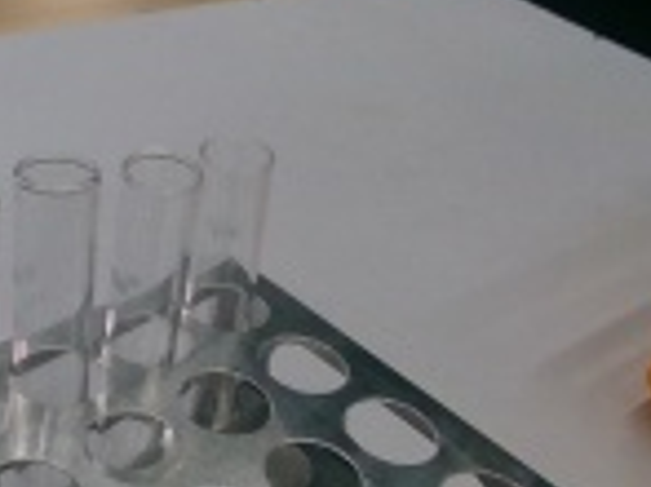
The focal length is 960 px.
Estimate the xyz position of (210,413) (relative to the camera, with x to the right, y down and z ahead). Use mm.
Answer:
(-22, 33, 182)

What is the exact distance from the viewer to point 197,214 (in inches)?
7.26

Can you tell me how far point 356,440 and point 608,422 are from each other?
6.57 inches

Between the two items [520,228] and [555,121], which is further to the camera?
[555,121]

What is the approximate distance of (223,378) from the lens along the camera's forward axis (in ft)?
0.631

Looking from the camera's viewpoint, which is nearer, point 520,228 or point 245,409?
point 245,409

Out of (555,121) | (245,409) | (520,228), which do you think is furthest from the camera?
(555,121)

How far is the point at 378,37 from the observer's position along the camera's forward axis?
0.597 metres

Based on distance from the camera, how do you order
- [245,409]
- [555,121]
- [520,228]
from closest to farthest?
[245,409], [520,228], [555,121]

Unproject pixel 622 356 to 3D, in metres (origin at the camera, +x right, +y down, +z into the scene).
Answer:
(0.105, 0.042, 0.374)

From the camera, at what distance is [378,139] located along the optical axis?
0.477 metres

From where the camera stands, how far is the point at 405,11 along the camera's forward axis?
0.649 metres

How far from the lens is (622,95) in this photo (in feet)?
1.985

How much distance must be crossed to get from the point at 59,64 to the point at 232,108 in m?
0.088

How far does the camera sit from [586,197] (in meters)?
0.481

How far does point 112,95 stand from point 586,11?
1.065 m

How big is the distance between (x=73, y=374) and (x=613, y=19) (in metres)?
1.294

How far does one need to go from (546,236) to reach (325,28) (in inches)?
8.48

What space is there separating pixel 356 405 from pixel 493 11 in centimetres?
53.4

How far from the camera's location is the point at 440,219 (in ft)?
1.403

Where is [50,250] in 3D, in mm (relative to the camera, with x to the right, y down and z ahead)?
(-49, 1, 165)

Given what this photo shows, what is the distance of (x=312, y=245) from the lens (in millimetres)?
383
